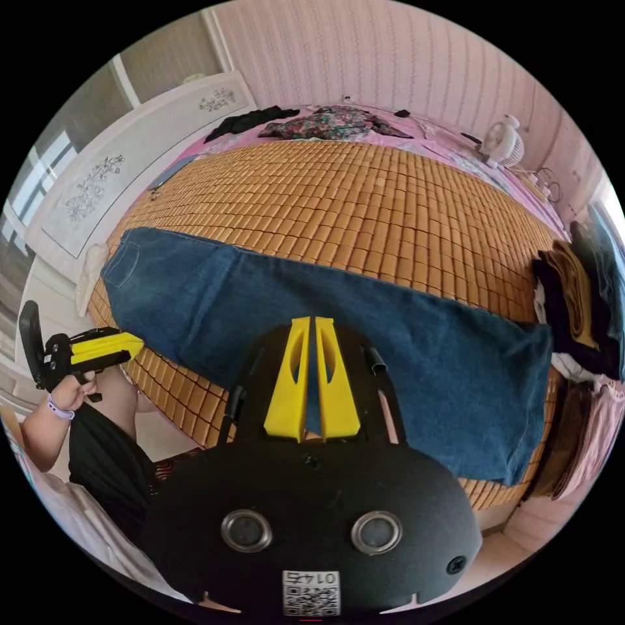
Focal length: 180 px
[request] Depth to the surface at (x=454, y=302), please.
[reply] Measured from the camera, the surface at (x=454, y=302) is 0.204 m away.
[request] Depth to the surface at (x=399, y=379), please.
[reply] Measured from the camera, the surface at (x=399, y=379) is 0.182 m away.
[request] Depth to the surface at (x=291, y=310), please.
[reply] Measured from the camera, the surface at (x=291, y=310) is 0.229 m away.
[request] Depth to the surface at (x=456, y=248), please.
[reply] Measured from the camera, the surface at (x=456, y=248) is 0.238 m away.
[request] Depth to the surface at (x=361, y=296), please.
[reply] Measured from the camera, the surface at (x=361, y=296) is 0.224 m away.
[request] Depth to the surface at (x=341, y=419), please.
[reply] Measured from the camera, the surface at (x=341, y=419) is 0.061 m away.
